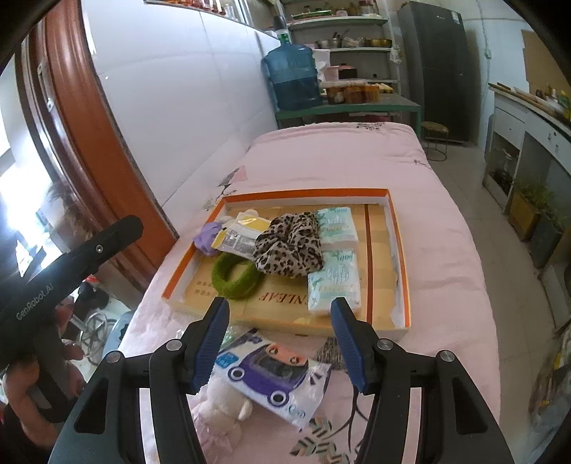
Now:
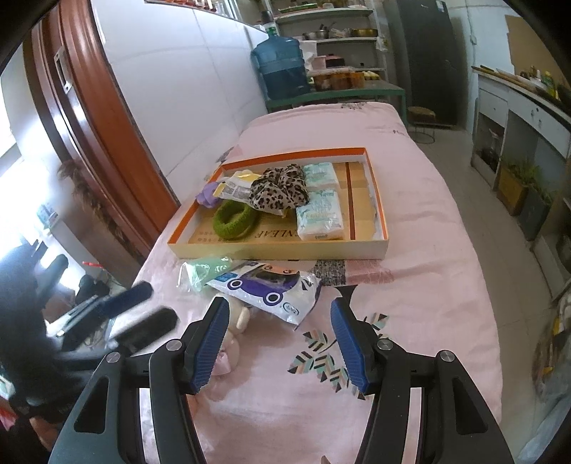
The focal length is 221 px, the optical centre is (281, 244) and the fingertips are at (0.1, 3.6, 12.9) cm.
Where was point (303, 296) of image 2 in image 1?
[311, 392]
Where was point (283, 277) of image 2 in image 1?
[290, 369]
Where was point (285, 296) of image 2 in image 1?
[291, 397]
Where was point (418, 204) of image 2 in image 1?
[443, 266]
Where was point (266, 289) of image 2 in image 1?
[271, 385]
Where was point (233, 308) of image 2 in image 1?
[234, 399]
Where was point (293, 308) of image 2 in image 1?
[299, 411]
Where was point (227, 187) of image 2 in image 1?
[228, 237]
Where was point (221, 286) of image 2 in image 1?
[221, 373]
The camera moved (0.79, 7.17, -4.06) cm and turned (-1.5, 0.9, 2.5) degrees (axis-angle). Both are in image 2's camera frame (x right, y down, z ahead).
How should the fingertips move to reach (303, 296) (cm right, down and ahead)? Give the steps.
In image 1: (311, 392)
Lens distortion: too large to triangulate
Estimated depth ≈ 19.4 cm
Right of the camera ≈ 2.0 cm
Down from the camera ≈ 4.7 cm
From the fingertips = (right, down, depth) - fingertips = (2.0, 4.7, 19.4) - (0.1, 3.6, 12.9) = (1.9, 1.1, 6.5) cm
Between the fingers? no
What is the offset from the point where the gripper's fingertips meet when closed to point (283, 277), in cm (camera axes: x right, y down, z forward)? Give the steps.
In image 1: (290, 369)
Lens distortion: too large to triangulate
Estimated depth ≈ 21.3 cm
Right of the camera = (x - centre x) × depth / focal length = (283 - 281) × 21.3 / 221 = 0.2 cm
Down from the camera = (y - centre y) × depth / focal length = (277 - 244) × 21.3 / 221 = 3.2 cm
From the fingertips = (right, down, depth) - fingertips = (0.2, 3.2, 21.3) - (0.1, 3.6, 12.9) = (0.1, -0.4, 8.4) cm
Between the fingers? no
